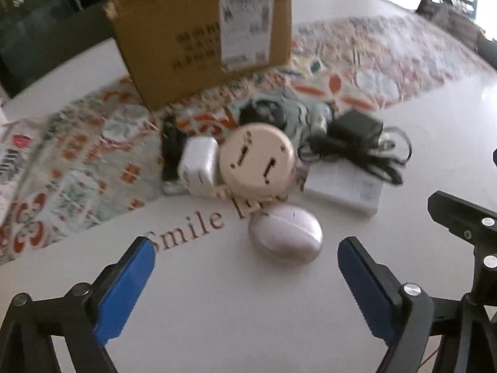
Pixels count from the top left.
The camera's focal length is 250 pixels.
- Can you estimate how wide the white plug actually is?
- 3.5 cm
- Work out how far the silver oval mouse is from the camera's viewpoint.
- 18.5 cm
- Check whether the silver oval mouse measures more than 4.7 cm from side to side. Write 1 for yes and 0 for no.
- 1
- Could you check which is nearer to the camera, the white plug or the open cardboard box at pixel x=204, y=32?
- The white plug
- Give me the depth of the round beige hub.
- 21.7 cm
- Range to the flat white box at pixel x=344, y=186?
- 21.5 cm
